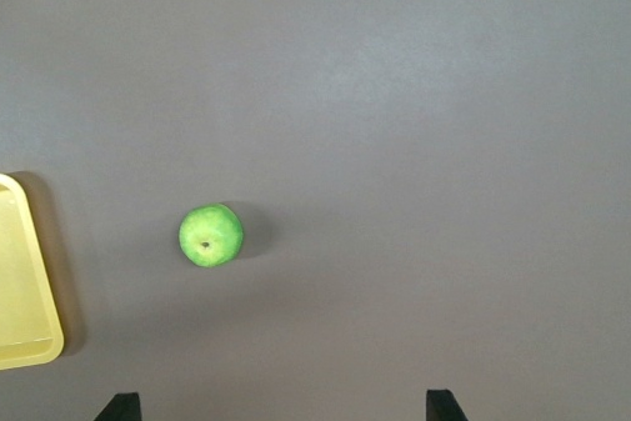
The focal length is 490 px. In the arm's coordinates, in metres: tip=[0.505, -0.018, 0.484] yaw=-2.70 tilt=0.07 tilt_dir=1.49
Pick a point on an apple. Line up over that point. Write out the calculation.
Apple: pixel (211, 231)
Going straight down, the gripper lands at: (316, 206)
Gap right in the picture ~ -0.126 m
Gap up in the picture ~ -0.020 m
Picture right, in the arm's axes = (cos(yaw), sin(yaw)) = (cos(-2.70), sin(-2.70)) = (-0.904, -0.427)
Picture up, in the arm's axes = (-sin(yaw), cos(yaw)) = (0.427, -0.904)
Move = gap right * picture right + gap up * picture up = -0.126 * (-0.904, -0.427) + (-0.020) * (0.427, -0.904) = (0.105, 0.072) m
New position = tip + move = (0.505, -0.018) + (0.105, 0.072) = (0.610, 0.054) m
Length of the move = sqrt(0.105**2 + 0.072**2) = 0.127 m
Lined up to begin with (within 0.02 m)? 0.127 >= 0.02, so no
